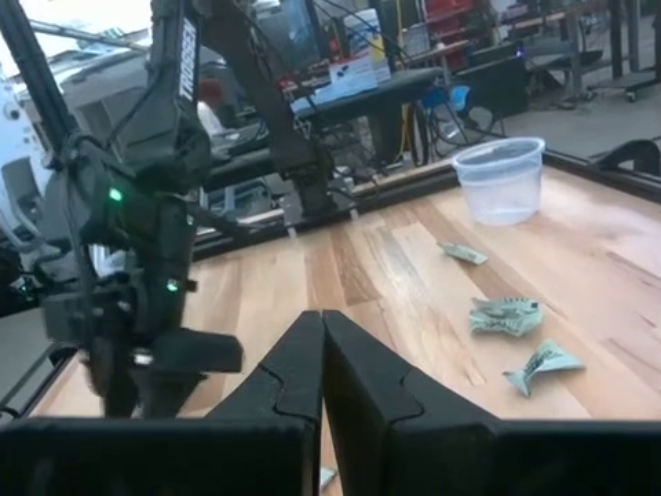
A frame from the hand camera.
**How far is the green-and-white packet located at (550, 358) from where the picture was taken in m?**
0.328m

**Is the green-and-white packet located at (550, 358) left or right of the robot hand?**
right

